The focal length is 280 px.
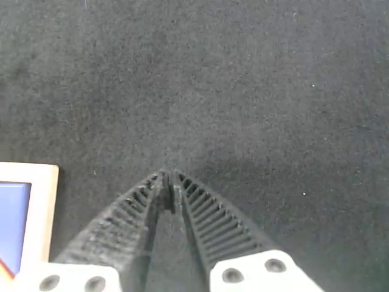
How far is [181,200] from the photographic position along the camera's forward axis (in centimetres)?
11.3

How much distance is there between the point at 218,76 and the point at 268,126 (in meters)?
0.041

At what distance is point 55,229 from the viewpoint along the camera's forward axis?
0.505 feet

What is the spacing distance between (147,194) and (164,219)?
0.157 ft

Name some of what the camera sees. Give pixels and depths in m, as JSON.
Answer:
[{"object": "black table", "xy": [244, 73], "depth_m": 0.165}]

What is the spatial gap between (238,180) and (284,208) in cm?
2.9

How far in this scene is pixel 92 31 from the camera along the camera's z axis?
171 millimetres

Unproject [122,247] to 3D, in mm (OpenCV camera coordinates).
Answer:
(-21, 32, 84)

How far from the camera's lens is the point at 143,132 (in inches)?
6.35

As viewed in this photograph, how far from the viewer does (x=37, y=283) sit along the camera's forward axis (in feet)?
0.235

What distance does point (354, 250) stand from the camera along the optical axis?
5.91 inches

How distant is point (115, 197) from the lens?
0.157m

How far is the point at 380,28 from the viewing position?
0.168 metres

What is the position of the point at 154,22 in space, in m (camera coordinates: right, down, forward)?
(-0.023, -0.074, 0.171)

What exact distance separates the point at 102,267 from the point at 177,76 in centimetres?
11.8
